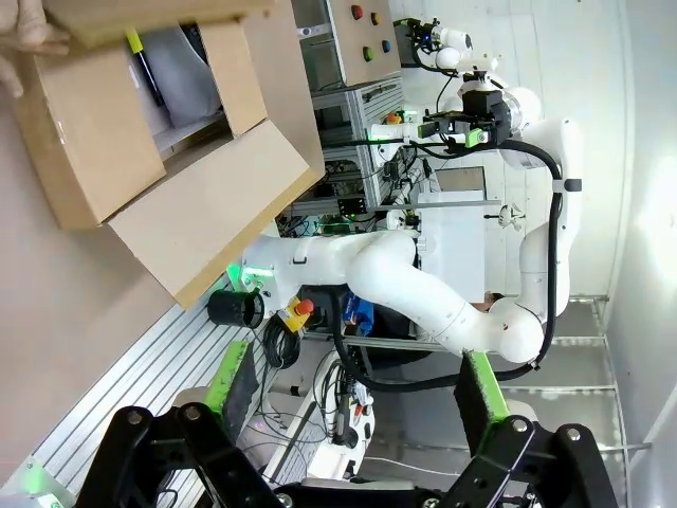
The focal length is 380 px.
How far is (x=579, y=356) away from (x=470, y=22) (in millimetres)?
3012

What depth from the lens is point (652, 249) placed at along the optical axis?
2234 mm

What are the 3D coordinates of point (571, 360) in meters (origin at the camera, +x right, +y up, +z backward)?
(2.122, -0.918, -2.972)

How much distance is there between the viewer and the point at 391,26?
84.16 inches

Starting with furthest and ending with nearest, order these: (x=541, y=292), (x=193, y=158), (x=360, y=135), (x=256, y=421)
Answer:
(x=360, y=135) → (x=256, y=421) → (x=541, y=292) → (x=193, y=158)

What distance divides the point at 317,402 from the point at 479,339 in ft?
1.791

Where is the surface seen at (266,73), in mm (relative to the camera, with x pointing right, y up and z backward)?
(-157, 401, -754)

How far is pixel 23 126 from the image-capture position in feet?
0.987

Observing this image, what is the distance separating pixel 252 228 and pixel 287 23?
644mm

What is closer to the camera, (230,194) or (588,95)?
(230,194)

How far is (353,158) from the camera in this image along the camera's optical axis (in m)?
1.789

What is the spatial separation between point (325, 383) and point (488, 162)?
8.251 feet

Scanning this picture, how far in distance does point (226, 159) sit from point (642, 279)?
3230 millimetres

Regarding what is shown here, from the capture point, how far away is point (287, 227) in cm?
225.3

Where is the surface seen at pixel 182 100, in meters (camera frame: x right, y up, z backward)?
(-0.218, 0.222, -0.473)

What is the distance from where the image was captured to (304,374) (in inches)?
44.55

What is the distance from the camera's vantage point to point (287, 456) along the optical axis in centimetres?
88.1

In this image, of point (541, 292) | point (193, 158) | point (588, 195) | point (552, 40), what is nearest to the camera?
point (193, 158)

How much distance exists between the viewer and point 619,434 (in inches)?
88.95

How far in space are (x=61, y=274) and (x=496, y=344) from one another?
2.364ft

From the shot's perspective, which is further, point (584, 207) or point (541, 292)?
point (584, 207)

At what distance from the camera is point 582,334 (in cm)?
314.6

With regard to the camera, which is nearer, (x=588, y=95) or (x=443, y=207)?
(x=443, y=207)
